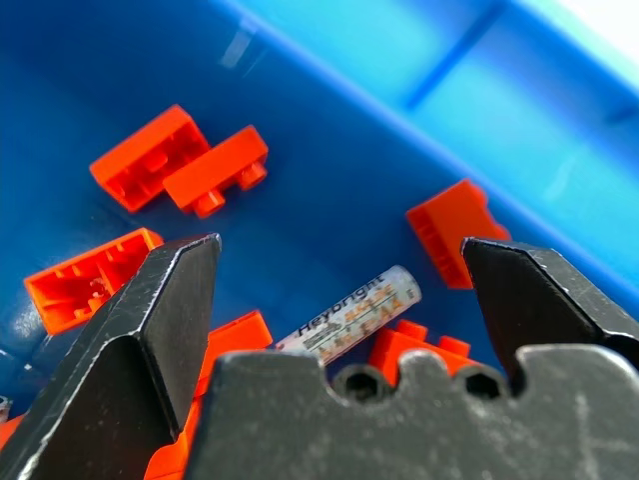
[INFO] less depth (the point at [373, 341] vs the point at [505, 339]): the point at [505, 339]
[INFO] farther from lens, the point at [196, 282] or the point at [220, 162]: the point at [220, 162]
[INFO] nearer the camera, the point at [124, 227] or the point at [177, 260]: the point at [177, 260]
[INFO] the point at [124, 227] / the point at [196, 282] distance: 2.5 inches
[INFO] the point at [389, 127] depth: 5.5 inches
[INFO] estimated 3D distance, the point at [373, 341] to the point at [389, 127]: 3.1 inches
